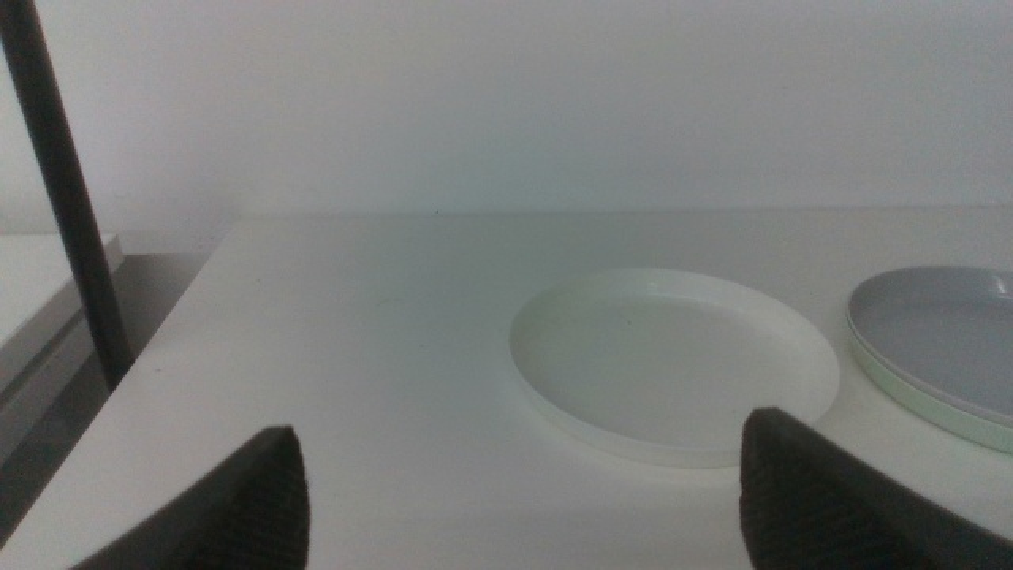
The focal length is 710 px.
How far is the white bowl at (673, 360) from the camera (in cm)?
38.1
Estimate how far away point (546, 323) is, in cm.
45.3
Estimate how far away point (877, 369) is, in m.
0.405
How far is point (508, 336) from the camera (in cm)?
41.0
